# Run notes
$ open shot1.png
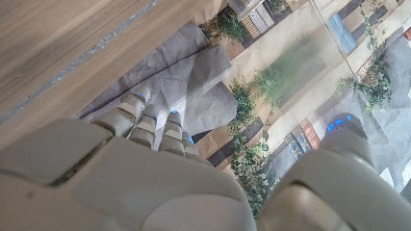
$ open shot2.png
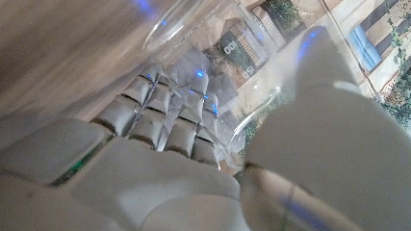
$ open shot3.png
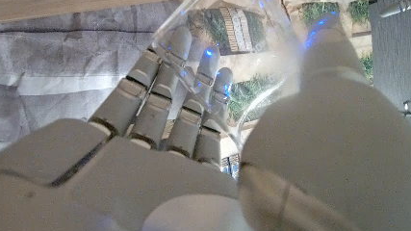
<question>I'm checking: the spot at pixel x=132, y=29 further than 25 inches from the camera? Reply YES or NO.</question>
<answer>NO</answer>
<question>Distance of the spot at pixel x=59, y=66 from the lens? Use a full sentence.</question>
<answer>The distance from the camera to the spot at pixel x=59, y=66 comes out to 15.5 inches.</answer>
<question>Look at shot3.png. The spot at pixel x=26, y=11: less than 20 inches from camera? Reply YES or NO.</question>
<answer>YES</answer>
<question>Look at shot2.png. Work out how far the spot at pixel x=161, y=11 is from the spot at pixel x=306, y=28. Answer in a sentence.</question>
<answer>The distance from the spot at pixel x=161, y=11 to the spot at pixel x=306, y=28 is 23.0 inches.</answer>
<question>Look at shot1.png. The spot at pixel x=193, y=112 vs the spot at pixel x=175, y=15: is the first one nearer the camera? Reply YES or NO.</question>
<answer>NO</answer>
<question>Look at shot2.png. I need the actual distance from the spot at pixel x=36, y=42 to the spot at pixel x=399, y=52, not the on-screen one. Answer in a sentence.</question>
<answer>The distance from the spot at pixel x=36, y=42 to the spot at pixel x=399, y=52 is 34.7 inches.</answer>
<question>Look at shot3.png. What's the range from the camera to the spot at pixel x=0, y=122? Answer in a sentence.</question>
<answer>The image puts the spot at pixel x=0, y=122 at a depth of 14.0 inches.</answer>
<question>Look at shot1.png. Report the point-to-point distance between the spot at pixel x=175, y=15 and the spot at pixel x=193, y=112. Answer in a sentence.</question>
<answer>The straight-line distance between the spot at pixel x=175, y=15 and the spot at pixel x=193, y=112 is 8.9 inches.</answer>
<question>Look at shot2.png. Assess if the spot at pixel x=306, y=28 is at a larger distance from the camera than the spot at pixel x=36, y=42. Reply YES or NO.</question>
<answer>YES</answer>
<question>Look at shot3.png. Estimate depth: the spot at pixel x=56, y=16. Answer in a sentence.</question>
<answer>Measured from the camera, the spot at pixel x=56, y=16 is 15.1 inches away.</answer>
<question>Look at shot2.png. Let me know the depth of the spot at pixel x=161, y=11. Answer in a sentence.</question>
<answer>From the lens, the spot at pixel x=161, y=11 is about 4.1 inches away.</answer>
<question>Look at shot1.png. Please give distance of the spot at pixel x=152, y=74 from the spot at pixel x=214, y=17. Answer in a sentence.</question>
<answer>As the crow flies, the spot at pixel x=152, y=74 to the spot at pixel x=214, y=17 is 8.9 inches.</answer>
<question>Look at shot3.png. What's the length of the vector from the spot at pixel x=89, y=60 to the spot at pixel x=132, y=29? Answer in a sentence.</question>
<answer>A straight line from the spot at pixel x=89, y=60 to the spot at pixel x=132, y=29 would be 4.5 inches long.</answer>
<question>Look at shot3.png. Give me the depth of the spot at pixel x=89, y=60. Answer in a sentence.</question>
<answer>The distance between the lens and the spot at pixel x=89, y=60 is 16.6 inches.</answer>
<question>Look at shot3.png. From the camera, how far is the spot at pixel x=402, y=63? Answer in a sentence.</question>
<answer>The camera sees the spot at pixel x=402, y=63 at a depth of 65.9 inches.</answer>
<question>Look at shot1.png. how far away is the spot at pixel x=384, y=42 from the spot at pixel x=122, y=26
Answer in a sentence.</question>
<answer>Measured in 3D, the distance from the spot at pixel x=122, y=26 to the spot at pixel x=384, y=42 is 34.5 inches.</answer>
